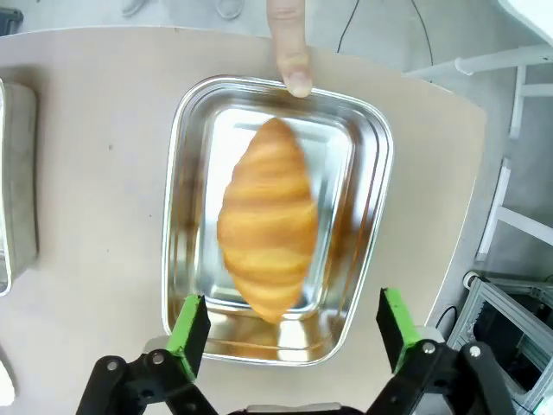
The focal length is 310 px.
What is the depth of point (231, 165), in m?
0.220
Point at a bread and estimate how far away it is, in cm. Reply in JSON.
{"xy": [268, 220], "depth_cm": 18.3}
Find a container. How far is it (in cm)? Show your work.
Position in the image: (371, 225)
Opposite edges: (164, 206), (374, 243)
Size in pixels = sqrt((374 - 164)**2 + (243 - 206)**2) = 213 px
Physical size ~ 12.7 cm
Depth = focal length * physical size / size in pixels = 310 * 12.7 / 213 = 18.5 cm
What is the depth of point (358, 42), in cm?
98.7
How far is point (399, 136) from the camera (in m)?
0.223
